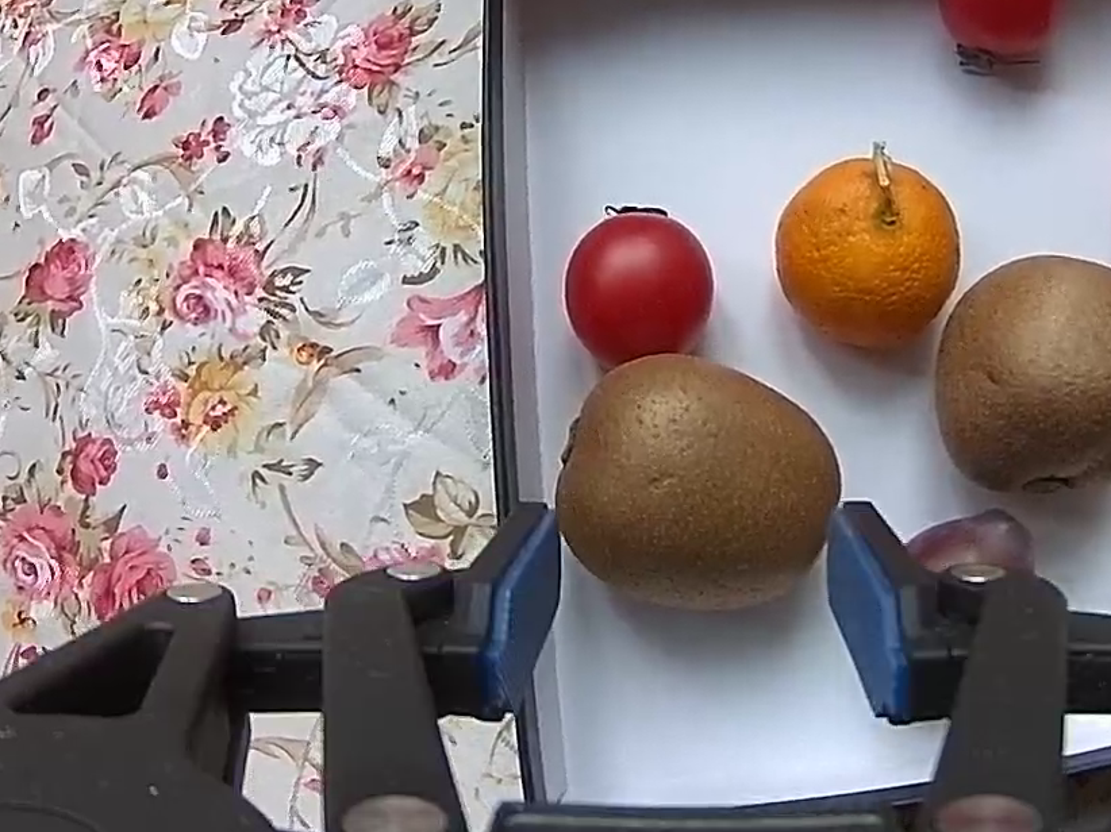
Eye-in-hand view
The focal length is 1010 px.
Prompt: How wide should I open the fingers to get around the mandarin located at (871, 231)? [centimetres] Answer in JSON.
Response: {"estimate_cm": 4.1}

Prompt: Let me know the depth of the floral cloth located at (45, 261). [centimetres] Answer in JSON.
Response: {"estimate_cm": 24.3}

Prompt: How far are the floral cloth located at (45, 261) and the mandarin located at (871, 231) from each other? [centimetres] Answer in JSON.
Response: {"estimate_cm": 22.4}

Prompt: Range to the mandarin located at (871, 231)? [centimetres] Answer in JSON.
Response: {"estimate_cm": 21.3}

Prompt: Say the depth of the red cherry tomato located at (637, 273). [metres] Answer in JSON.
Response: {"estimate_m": 0.216}

